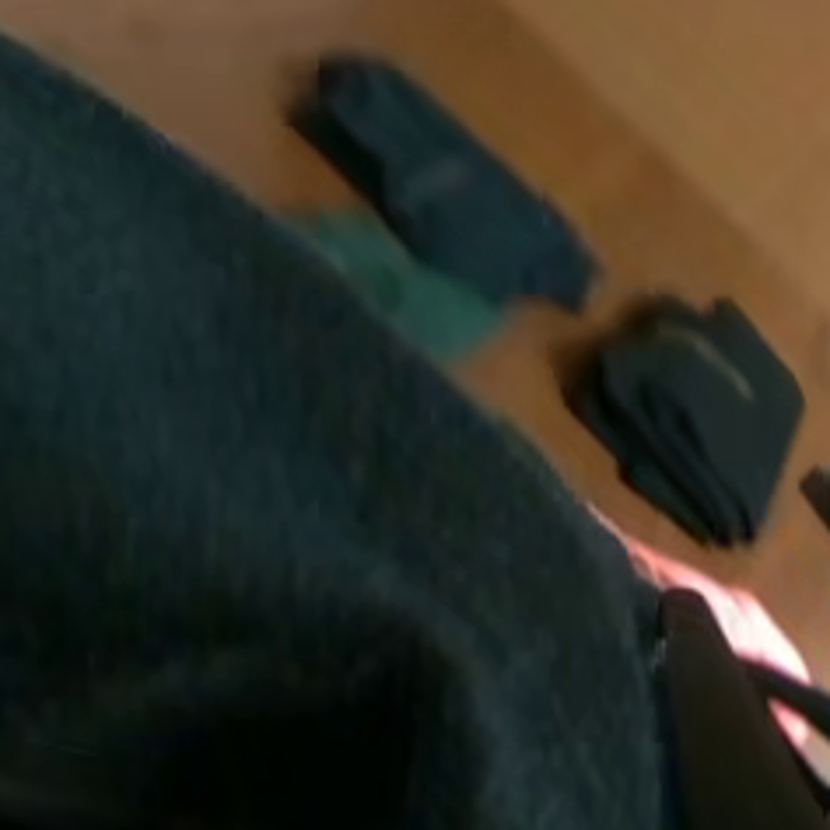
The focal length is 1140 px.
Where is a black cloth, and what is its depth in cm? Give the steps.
Pixel: (478, 222)
Endpoints: (316, 77), (572, 311)
Apparent size = √((572 − 316)² + (311 − 77)²) = 347 px
Real size ≈ 22.6 cm
Depth = focal length × real size ÷ apparent size = 1140 × 22.6 ÷ 347 = 74.2 cm
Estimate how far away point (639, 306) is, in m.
0.84
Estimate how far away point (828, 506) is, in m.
0.47
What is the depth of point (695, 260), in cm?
93.9
